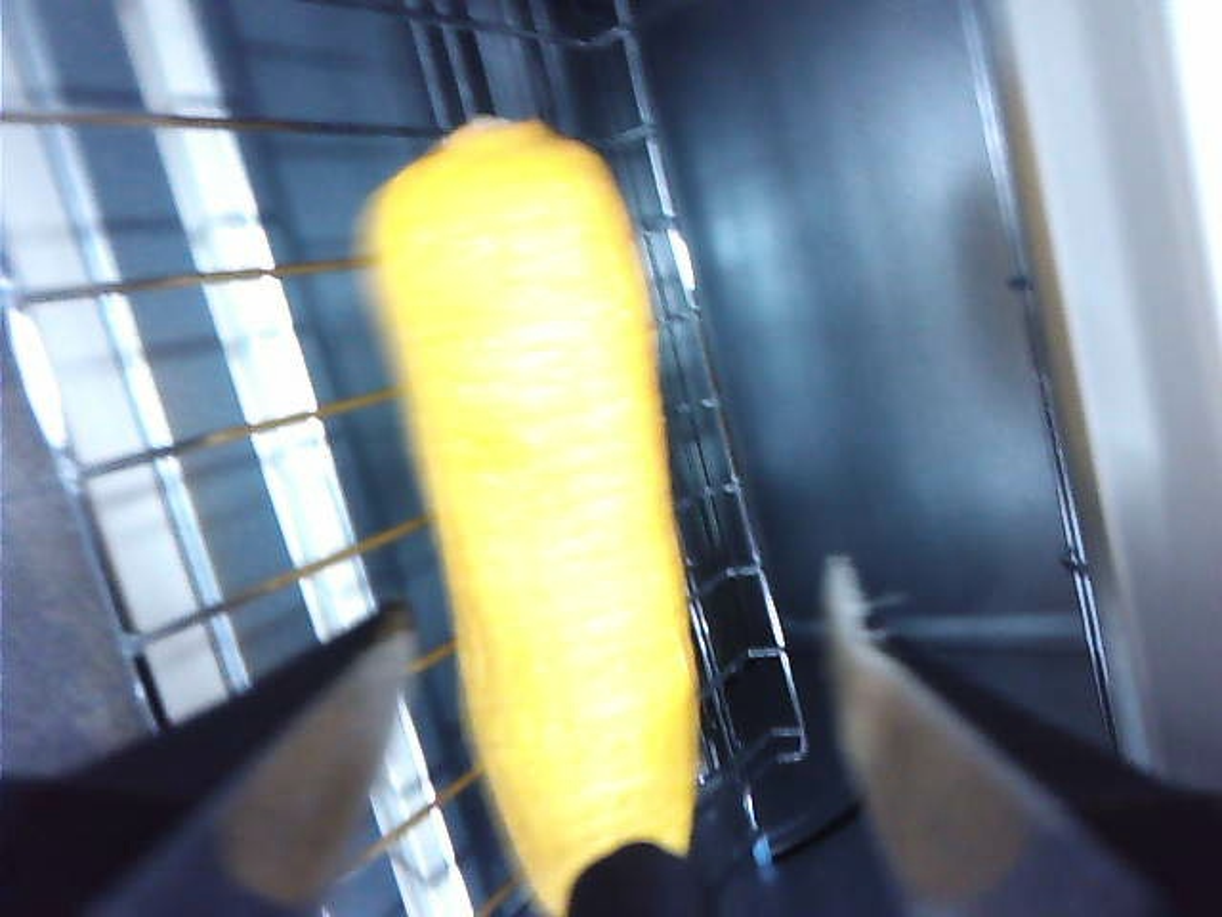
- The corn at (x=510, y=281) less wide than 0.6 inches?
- no
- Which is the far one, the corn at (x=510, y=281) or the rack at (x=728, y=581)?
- the rack
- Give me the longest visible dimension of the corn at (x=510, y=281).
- 4.1 inches
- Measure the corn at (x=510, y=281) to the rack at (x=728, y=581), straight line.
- 7.5 inches
